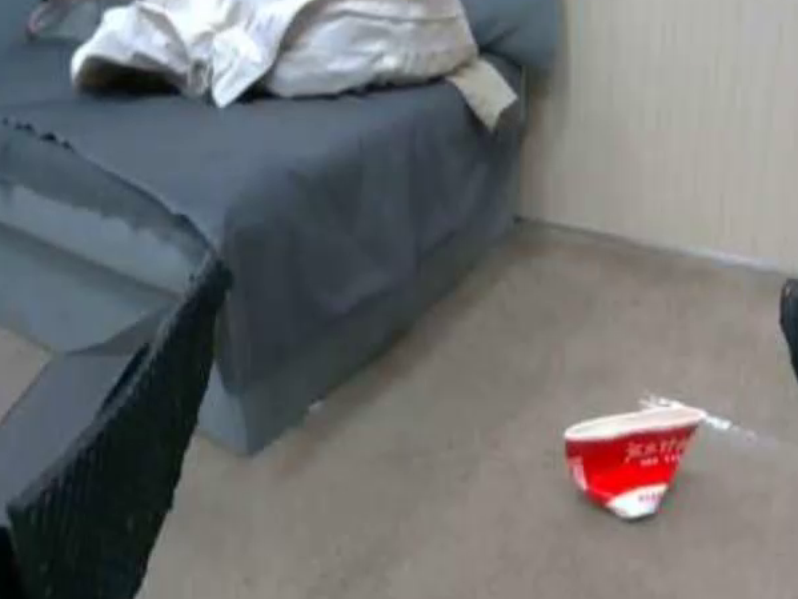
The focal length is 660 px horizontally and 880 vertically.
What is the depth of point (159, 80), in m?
1.043
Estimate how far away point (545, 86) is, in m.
1.285
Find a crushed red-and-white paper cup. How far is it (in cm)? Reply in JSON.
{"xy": [630, 458], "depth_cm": 72.0}
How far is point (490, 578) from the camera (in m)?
0.675
